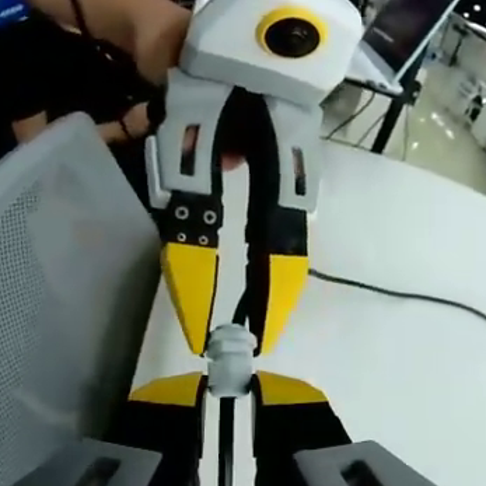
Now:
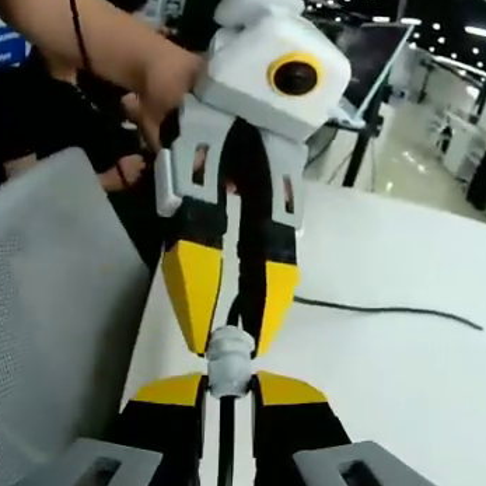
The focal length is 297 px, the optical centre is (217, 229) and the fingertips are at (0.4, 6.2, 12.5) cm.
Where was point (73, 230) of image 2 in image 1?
[82, 201]
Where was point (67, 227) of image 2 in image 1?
[76, 198]
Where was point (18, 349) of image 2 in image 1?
[33, 319]
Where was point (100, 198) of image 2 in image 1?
[109, 166]
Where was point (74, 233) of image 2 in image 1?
[83, 203]
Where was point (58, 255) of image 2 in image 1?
[68, 225]
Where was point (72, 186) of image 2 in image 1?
[77, 158]
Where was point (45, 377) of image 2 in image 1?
[60, 347]
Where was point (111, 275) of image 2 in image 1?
[124, 243]
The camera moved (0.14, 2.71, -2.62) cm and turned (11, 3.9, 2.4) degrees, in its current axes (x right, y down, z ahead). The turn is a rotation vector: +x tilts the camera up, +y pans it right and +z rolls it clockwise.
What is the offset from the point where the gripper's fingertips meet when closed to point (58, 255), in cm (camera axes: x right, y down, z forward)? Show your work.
Match in image 1: (68, 225)
Lens distortion: large, but it has little effect on this depth
Corrected for the turn = (68, 225) rotated by (-11, -3.9, -2.4) degrees = (40, 291)
Parallax in y = 291 - 255 = 36 px
Pixels from centre = 291 - 229 = 62 px
Depth = (focal length × move down - pixels from centre × move ahead) / parallax = (297 × 2.71 - 62 × (-2.62)) / 36 = (804.87 - (-162.44)) / 36 = 967.31 / 36 = 26.9 cm
Right of the camera ≈ -16.1 cm
Down from the camera ≈ 2.6 cm
Offset = (right, down, depth) - fingertips = (-16.1, 2.6, 26.9) - (0.4, 6.2, 12.5) = (-16.5, -3.6, 14.4) cm
Would the fingertips close on that exact spot? no
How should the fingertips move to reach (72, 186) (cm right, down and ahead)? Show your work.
Match in image 1: (77, 158)
Lens distortion: too large to triangulate
Depth ≈ 27.9 cm
Right of the camera ≈ -15.0 cm
Down from the camera ≈ -4.5 cm
Offset = (right, down, depth) - fingertips = (-15.0, -4.5, 27.9) - (0.4, 6.2, 12.5) = (-15.4, -10.7, 15.4) cm
Would the fingertips close on that exact spot? no
